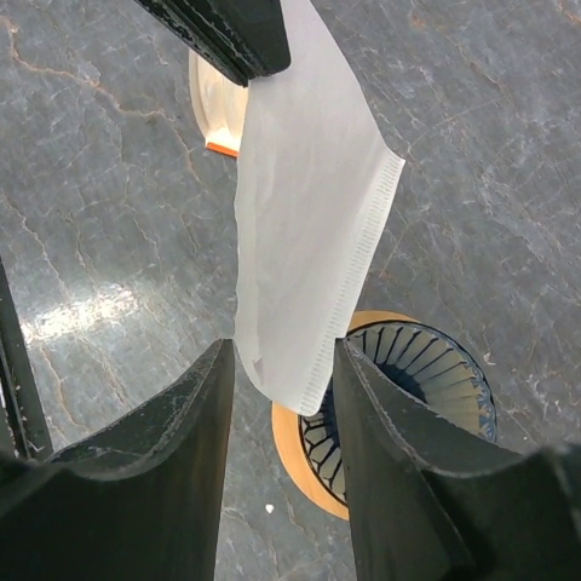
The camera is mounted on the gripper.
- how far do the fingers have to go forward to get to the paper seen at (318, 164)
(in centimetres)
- 4.9 centimetres
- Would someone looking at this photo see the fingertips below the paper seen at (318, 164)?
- Yes
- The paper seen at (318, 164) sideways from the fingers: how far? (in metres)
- Right 0.011 metres
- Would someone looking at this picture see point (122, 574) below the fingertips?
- Yes
